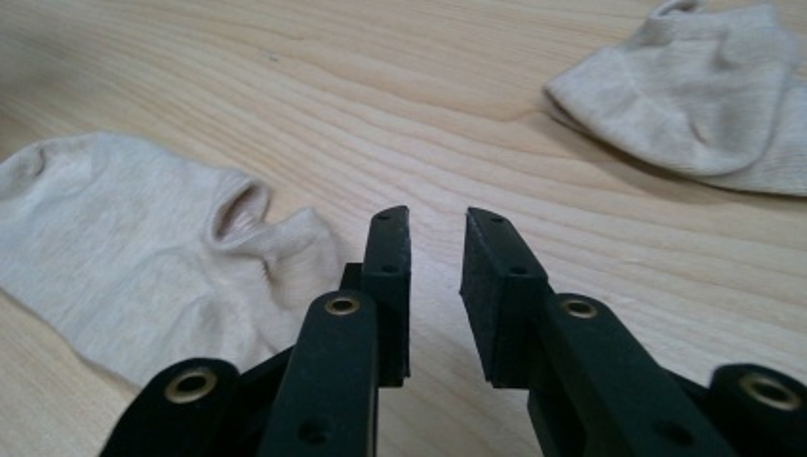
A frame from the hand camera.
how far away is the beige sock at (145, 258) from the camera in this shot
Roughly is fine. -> 6 in
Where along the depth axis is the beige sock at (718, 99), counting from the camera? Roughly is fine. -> 6 in
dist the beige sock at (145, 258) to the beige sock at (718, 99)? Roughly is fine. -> 8 in
